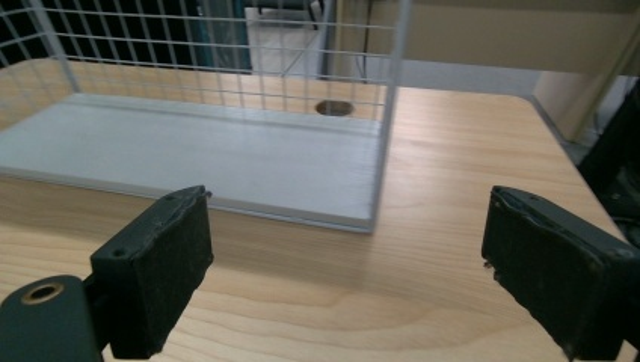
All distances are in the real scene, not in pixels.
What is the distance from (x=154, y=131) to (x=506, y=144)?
37.1 cm

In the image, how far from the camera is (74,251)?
0.239m

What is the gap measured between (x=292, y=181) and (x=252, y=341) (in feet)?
0.436

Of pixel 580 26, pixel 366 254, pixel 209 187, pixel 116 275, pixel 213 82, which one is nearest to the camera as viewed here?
pixel 116 275

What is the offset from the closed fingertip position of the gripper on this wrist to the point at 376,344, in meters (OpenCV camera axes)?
(0.024, 0.087, 0.073)

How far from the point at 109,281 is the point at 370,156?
0.268m

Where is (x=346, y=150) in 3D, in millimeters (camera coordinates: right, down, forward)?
(26, -29, 317)

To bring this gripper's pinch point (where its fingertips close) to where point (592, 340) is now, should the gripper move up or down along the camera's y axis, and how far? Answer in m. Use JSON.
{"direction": "down", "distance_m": 0.024}

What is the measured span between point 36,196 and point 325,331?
279 millimetres

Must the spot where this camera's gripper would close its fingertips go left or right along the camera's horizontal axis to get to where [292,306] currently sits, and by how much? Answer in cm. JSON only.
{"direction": "left", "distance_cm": 2.6}

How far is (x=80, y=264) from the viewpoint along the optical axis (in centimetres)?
23.0

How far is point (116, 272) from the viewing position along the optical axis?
0.060 metres

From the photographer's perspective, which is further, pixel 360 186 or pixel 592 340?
pixel 360 186

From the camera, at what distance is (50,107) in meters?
0.390

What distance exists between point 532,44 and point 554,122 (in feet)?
1.746

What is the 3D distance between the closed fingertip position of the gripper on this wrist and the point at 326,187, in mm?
164

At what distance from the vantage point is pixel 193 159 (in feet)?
1.002

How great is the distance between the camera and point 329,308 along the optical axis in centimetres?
20.3

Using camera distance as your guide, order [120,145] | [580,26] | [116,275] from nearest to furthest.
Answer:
[116,275] → [120,145] → [580,26]

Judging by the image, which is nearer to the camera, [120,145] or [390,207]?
[390,207]

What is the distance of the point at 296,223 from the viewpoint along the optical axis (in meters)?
0.259

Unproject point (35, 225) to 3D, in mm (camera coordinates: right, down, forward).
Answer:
(-226, 36, 260)

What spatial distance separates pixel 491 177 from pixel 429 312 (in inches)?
6.31

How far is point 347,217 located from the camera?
0.246m

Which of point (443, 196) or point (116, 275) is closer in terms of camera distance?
point (116, 275)

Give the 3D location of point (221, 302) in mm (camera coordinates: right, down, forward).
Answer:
(-62, 77, 206)

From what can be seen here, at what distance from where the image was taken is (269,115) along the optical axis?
1.205 ft
